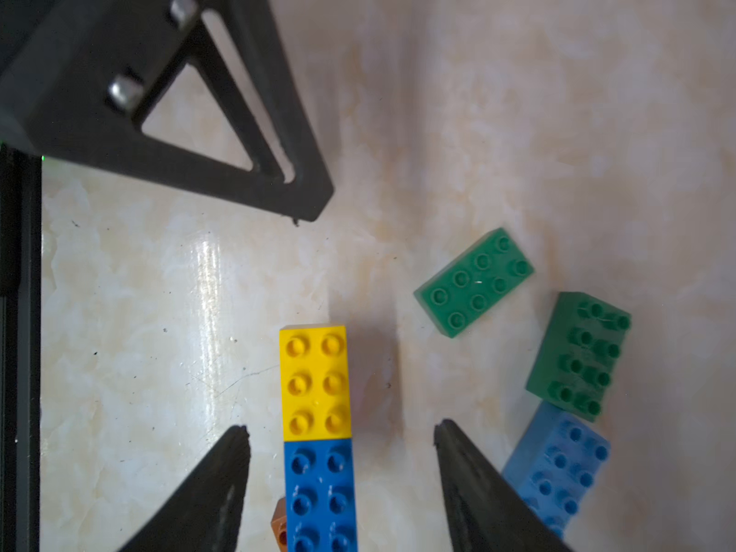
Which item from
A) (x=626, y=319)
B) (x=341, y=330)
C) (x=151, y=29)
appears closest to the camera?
(x=151, y=29)

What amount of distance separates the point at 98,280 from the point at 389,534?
0.242 metres

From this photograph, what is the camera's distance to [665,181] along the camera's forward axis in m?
0.222

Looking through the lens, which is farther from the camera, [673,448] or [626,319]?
[673,448]

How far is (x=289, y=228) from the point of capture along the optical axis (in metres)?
0.203

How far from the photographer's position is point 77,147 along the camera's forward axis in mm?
58

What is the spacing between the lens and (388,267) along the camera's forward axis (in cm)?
20.6

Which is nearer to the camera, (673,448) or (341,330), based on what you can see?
(341,330)

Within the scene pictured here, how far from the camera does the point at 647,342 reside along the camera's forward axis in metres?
0.216

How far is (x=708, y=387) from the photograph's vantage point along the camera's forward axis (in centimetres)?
21.7

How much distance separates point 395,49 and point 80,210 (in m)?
0.241

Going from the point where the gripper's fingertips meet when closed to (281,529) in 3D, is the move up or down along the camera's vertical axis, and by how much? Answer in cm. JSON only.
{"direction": "down", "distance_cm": 8.3}

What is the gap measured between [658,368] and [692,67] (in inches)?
7.56

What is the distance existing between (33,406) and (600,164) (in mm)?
404

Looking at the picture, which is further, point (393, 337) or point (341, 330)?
point (393, 337)

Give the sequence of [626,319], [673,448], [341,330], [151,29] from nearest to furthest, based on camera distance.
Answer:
[151,29] → [341,330] → [626,319] → [673,448]

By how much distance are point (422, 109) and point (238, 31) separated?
164mm

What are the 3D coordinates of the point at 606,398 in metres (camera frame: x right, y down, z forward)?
(0.151, 0.072, 0.212)

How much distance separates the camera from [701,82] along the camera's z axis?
22.7 cm

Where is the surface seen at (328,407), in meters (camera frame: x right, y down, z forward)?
(-0.019, 0.056, 0.142)

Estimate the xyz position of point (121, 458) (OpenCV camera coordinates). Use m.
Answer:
(-0.158, 0.109, 0.188)

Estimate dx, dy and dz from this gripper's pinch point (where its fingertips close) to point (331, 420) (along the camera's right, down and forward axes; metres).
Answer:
(-0.010, 0.013, 0.045)

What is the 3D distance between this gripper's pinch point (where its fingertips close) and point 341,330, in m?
0.057

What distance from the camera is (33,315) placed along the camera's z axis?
18.9 centimetres

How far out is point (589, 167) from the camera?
0.219 metres

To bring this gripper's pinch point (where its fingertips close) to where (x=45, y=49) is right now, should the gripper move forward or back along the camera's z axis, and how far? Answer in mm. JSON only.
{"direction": "back", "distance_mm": 46}

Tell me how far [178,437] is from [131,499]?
46mm
